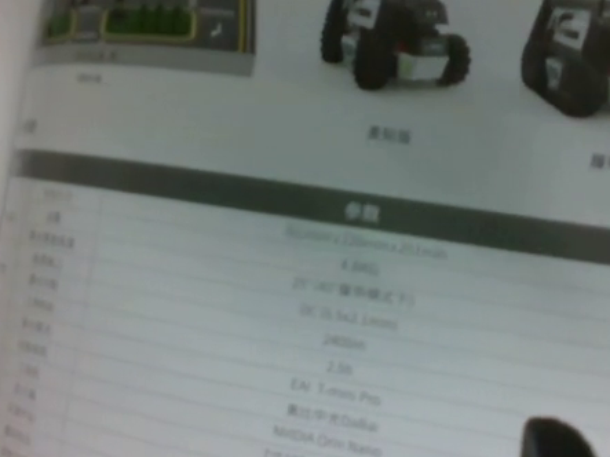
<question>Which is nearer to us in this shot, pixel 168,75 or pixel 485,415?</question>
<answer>pixel 485,415</answer>
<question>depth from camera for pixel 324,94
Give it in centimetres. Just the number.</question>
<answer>18.8</answer>
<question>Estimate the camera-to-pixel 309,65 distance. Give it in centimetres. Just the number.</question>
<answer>18.9</answer>
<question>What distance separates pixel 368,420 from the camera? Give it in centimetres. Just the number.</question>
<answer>18.0</answer>
